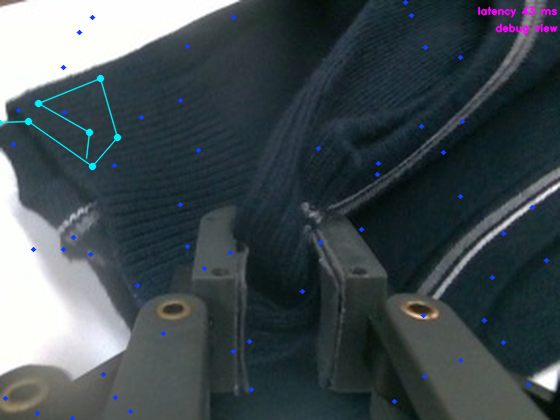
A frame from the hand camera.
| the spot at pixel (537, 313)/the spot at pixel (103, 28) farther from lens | the spot at pixel (103, 28) |
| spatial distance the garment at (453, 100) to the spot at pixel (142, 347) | 131 mm |
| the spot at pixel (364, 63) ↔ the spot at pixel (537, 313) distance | 101 mm |
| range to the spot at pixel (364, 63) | 155 mm |
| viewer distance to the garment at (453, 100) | 150 mm |
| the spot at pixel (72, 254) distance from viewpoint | 177 mm |
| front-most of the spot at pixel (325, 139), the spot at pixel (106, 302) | the spot at pixel (325, 139) |
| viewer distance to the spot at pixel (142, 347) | 61 mm |
